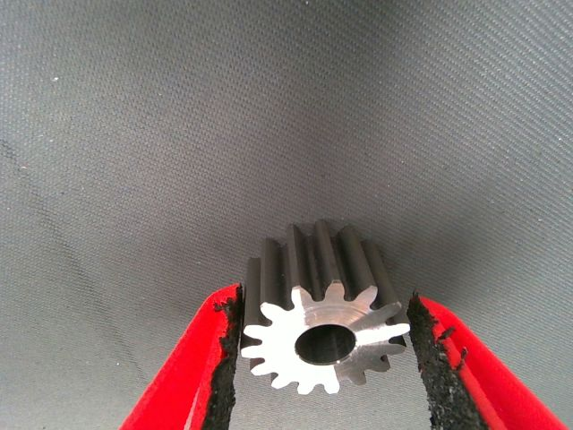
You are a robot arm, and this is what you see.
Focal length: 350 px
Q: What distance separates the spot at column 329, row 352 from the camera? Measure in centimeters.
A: 9.0
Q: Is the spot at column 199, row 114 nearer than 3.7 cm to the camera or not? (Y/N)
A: N
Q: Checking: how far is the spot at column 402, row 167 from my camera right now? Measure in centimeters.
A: 9.0
